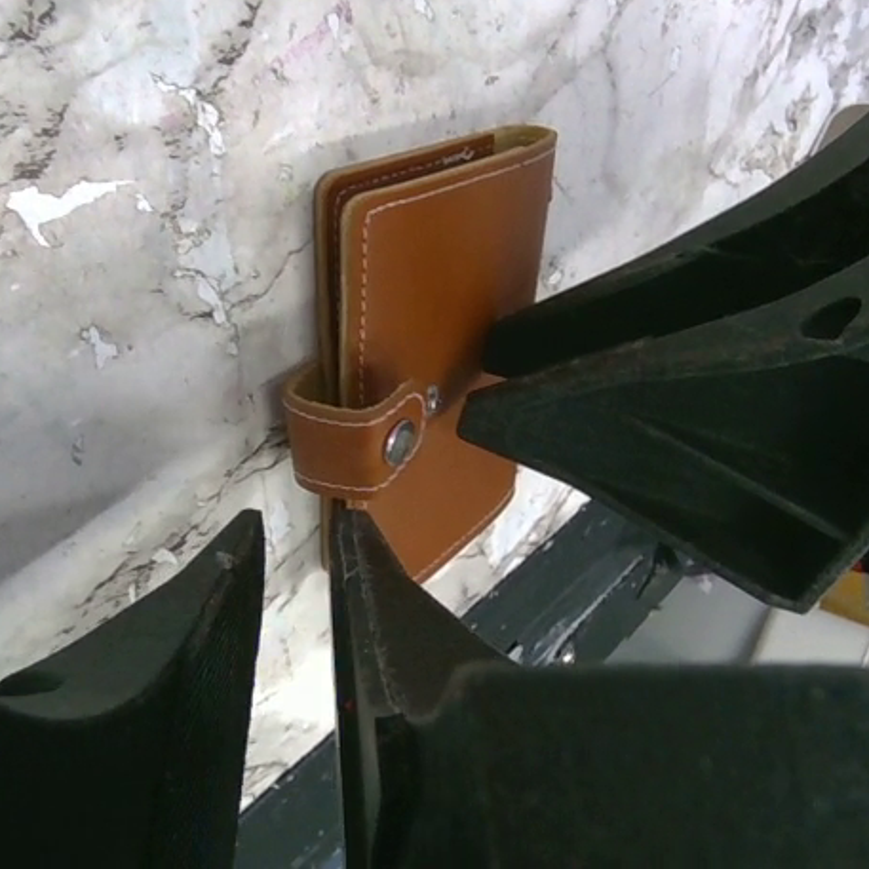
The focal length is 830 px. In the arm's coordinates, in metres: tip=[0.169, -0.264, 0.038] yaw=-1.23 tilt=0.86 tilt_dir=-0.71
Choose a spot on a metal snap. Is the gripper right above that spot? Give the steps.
Metal snap: pixel (404, 436)
Spot straight below the gripper: (193, 465)
Error right in the picture ≈ 0.035 m
Error up in the picture ≈ 0.003 m
Picture right, in the arm's axes = (cos(yaw), sin(yaw)) = (cos(-1.23), sin(-1.23)) = (0.334, -0.942)
Picture up, in the arm's axes = (-sin(yaw), cos(yaw)) = (0.942, 0.334)
Move = error right × picture right + error up × picture up = 0.035 × (0.334, -0.942) + 0.003 × (0.942, 0.334) = (0.015, -0.032) m
Goal = tip + move = (0.169, -0.264) + (0.015, -0.032) = (0.184, -0.296) m
Distance to move = √(0.015² + (-0.032)²) = 0.035 m
Lined up (within 0.02 m)? 0.035 ≥ 0.02, so no
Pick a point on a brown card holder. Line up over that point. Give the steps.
Brown card holder: pixel (432, 213)
Spot straight below the gripper: (193, 465)
Error right in the picture ≈ 0.049 m
Error up in the picture ≈ 0.046 m
Picture right, in the arm's axes = (cos(yaw), sin(yaw)) = (cos(-1.23), sin(-1.23)) = (0.334, -0.942)
Picture up, in the arm's axes = (-sin(yaw), cos(yaw)) = (0.942, 0.334)
Move = error right × picture right + error up × picture up = 0.049 × (0.334, -0.942) + 0.046 × (0.942, 0.334) = (0.060, -0.031) m
Goal = tip + move = (0.169, -0.264) + (0.060, -0.031) = (0.229, -0.295) m
Distance to move = √(0.060² + (-0.031)²) = 0.068 m
Lined up to begin with (within 0.02 m)? 0.068 ≥ 0.02, so no
